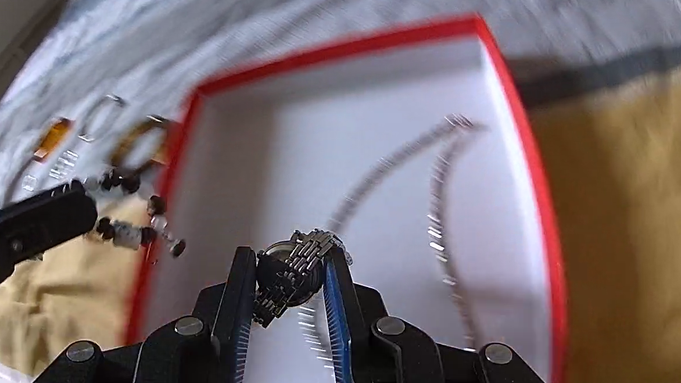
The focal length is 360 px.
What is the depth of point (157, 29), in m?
0.477
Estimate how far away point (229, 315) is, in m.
0.083
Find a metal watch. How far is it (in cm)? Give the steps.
Position in the image: (296, 269)
Edge pixels: (275, 243), (309, 300)
Apparent span = sqrt((309 - 275)^2 + (300 - 243)^2) = 66 px
Physical span: about 2.2 cm
Distance = focal length * physical span / apparent span = 360 * 2.2 / 66 = 12.0 cm
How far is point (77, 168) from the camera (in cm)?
34.3
